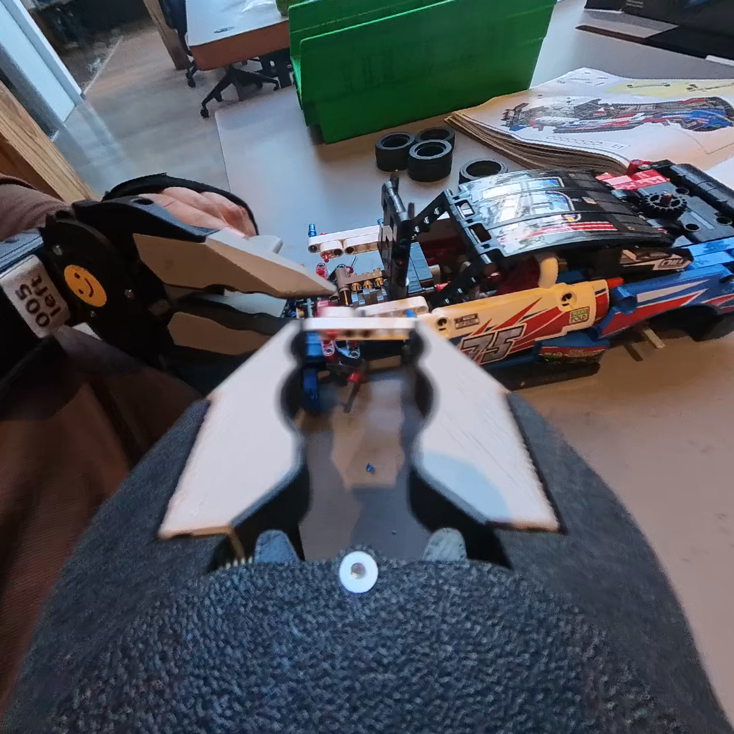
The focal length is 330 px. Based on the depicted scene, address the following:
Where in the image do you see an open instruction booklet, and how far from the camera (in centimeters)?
(609, 119), 30.5 centimeters

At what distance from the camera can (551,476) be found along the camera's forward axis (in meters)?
0.07

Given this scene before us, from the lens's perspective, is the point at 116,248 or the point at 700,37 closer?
the point at 116,248

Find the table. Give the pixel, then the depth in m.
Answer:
(609, 456), 0.170 m

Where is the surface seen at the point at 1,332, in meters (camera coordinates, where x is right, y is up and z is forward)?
(-0.172, 0.017, 0.155)

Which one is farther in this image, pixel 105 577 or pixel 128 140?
pixel 128 140

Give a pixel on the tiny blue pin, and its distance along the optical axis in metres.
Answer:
[369,468], 0.182 metres

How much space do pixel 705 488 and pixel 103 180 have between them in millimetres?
3238

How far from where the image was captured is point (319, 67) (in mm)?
345

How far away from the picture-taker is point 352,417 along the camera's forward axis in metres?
0.20

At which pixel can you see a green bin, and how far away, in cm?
[415,55], 35.4 cm

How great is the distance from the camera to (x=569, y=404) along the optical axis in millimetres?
187

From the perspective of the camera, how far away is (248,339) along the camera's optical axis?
7.22 inches

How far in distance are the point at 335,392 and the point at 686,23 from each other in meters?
0.71

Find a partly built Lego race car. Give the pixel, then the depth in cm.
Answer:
(566,270), 17.5 cm

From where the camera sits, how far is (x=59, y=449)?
0.576 feet

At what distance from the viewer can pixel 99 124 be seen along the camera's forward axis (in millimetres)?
3071

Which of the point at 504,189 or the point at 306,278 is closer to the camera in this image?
the point at 306,278

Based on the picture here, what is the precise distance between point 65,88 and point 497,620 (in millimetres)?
5776

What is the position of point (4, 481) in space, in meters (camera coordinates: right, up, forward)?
(-0.168, -0.053, 0.154)

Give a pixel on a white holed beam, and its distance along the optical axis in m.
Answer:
(363, 325), 0.149 m

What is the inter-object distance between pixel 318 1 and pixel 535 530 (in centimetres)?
65.9

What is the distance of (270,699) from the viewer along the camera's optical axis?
41mm
